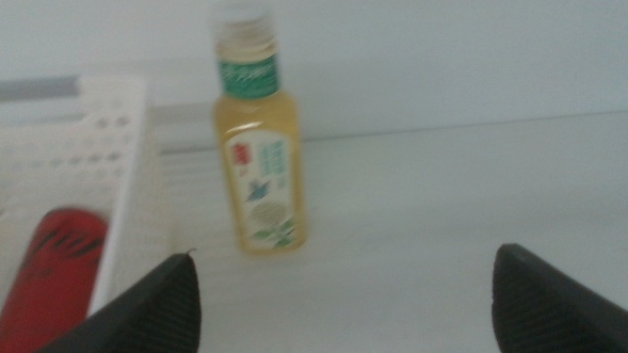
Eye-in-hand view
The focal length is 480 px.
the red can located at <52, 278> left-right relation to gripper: Left.
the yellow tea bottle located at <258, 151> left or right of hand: Left.
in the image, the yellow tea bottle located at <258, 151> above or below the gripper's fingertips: Above.
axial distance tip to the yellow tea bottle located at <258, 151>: 20.9 cm.
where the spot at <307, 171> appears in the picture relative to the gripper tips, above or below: Above.
